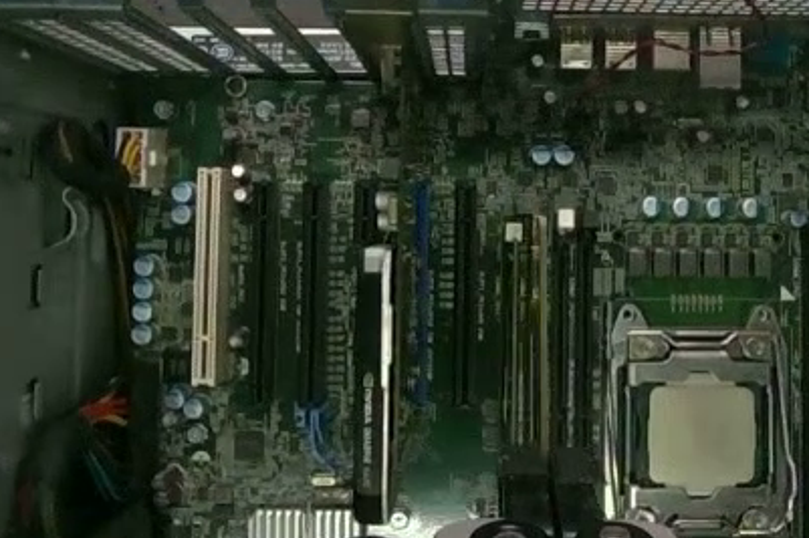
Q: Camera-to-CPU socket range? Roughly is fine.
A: The depth is 32 cm.
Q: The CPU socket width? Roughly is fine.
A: roughly 7 cm
